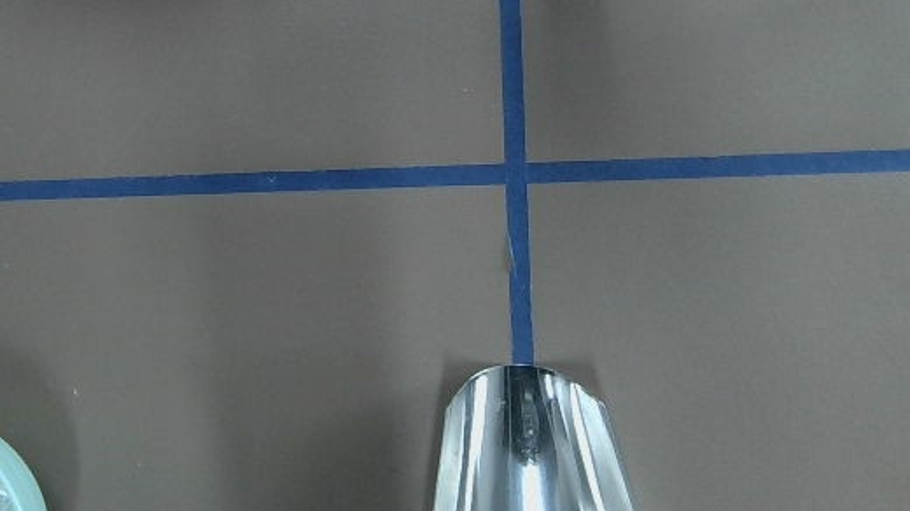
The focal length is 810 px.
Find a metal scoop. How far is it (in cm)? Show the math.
Location: (531, 487)
Opposite edges: (438, 470), (622, 470)
Apparent span = 622 - 438 = 184 px
Actual span ≈ 8.1 cm
Depth = focal length · actual span / apparent span = 810 · 8.1 / 184 = 35.7 cm
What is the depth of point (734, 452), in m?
0.368
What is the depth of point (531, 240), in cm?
38.5
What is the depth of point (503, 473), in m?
0.359
